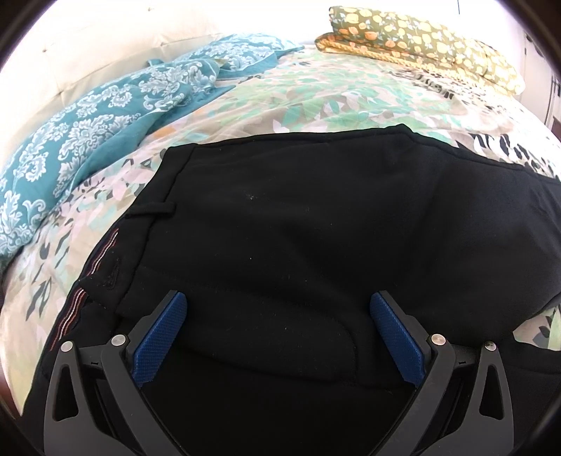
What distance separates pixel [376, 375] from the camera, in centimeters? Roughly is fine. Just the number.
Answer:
8
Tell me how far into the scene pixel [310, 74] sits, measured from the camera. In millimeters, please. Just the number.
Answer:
407
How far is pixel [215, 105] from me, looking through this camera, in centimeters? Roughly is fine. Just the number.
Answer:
33
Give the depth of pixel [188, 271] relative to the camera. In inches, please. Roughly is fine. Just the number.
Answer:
4
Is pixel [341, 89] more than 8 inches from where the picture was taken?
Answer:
Yes
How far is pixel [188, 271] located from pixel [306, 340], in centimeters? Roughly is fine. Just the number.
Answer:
7
